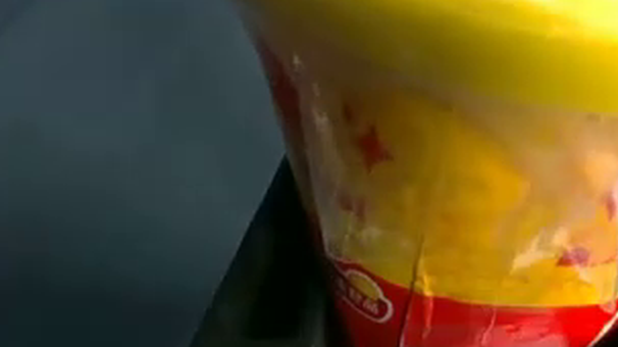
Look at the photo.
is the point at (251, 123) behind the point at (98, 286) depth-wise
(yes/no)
yes
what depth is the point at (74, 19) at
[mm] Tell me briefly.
The point at (74, 19) appears at a camera distance of 328 mm.
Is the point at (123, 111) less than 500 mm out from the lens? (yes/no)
yes
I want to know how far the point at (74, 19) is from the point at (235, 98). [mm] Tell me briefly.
A string stretched from the point at (74, 19) to the point at (235, 98) would measure 89 mm.
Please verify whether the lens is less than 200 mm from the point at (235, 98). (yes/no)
no
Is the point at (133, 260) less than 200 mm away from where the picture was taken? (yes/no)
no
